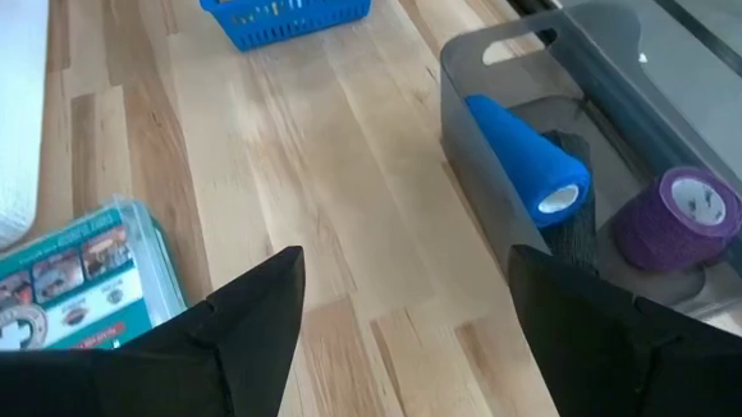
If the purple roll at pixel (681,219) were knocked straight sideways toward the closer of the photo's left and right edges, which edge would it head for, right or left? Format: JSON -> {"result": "right"}
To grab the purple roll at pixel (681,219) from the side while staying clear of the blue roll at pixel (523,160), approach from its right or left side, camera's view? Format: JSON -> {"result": "right"}
